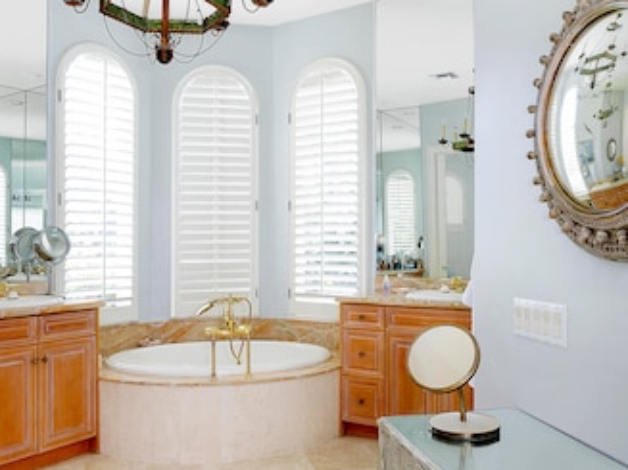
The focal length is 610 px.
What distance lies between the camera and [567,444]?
1.67m

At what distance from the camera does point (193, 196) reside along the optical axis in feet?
16.0

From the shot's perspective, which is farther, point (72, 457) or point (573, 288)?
point (72, 457)

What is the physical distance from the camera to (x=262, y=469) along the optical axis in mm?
3568

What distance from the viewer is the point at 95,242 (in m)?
4.40

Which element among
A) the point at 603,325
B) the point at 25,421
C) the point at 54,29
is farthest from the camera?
the point at 54,29

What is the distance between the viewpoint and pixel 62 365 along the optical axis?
362cm

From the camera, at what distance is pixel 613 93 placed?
1.55 metres

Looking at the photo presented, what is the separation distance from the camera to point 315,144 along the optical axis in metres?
4.84

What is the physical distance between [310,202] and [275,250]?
0.50 metres

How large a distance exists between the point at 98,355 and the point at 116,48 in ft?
7.51

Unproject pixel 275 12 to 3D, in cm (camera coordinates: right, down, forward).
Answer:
(-30, -174, 482)

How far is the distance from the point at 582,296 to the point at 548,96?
0.59 metres

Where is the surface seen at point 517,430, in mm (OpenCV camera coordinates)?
(602, 581, 1780)

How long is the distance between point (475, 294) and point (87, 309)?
2.55 metres

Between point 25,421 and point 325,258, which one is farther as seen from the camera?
point 325,258

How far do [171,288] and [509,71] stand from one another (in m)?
3.40

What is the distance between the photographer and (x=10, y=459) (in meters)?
3.33

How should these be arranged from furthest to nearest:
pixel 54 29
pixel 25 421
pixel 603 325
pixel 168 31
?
pixel 54 29 > pixel 25 421 > pixel 168 31 > pixel 603 325

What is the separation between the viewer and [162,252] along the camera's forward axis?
15.7 feet

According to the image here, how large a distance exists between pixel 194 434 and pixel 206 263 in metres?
1.57

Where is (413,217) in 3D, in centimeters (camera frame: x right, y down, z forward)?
(73, -12, 444)

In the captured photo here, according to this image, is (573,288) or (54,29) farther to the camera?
(54,29)
